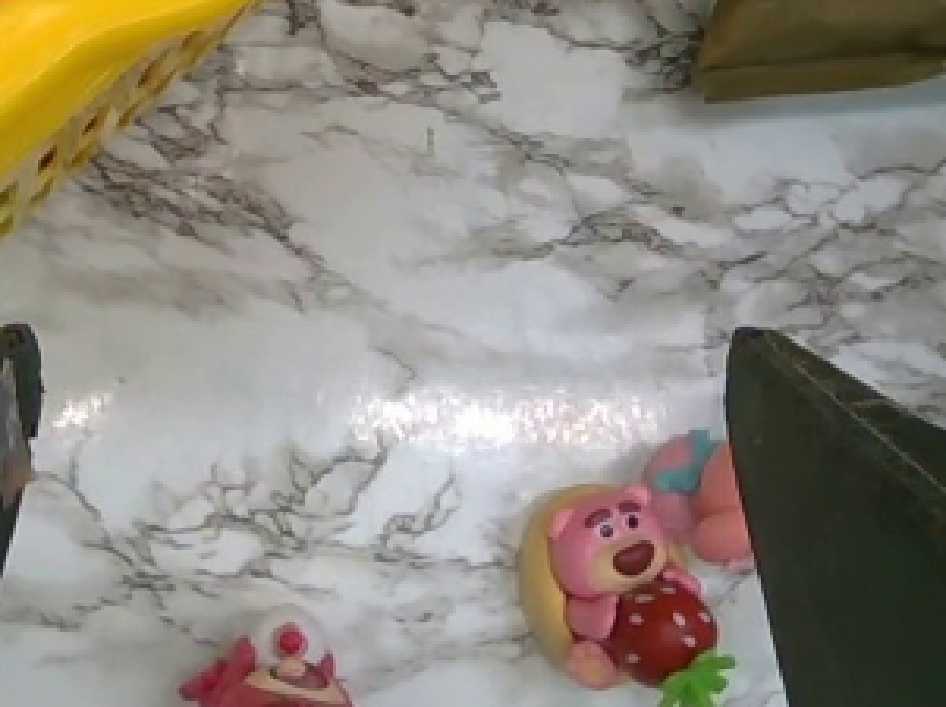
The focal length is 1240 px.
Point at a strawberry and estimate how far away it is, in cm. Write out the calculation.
Position in the image: (661, 639)
Edges: (622, 674), (715, 628)
Apparent size = √((715 - 622)² + (674 - 628)²) = 104 px
Physical size ≈ 3.0 cm
Distance = focal length × physical size / apparent size = 1240 × 3.0 / 104 = 35.8 cm
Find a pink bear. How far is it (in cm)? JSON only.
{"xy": [689, 476], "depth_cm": 40.1}
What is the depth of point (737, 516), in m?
0.37
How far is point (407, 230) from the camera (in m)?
0.41
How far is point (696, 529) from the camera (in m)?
0.38
